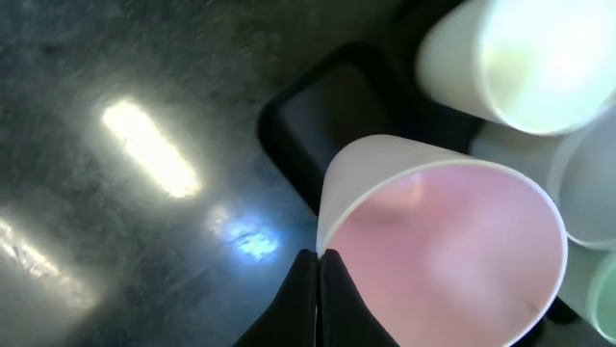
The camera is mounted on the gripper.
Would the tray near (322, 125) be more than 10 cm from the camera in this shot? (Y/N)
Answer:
Y.
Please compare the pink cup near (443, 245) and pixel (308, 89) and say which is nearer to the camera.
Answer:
The closer one is the pink cup near (443, 245).
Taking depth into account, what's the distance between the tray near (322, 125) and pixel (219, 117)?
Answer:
Roughly 7.1 cm in a straight line.
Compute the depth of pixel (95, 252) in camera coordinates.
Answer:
Estimated at 21.5 cm.
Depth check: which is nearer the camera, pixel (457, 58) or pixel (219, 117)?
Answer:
Pixel (457, 58), by the look of it.
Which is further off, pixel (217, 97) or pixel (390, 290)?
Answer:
Pixel (217, 97), I'd say.
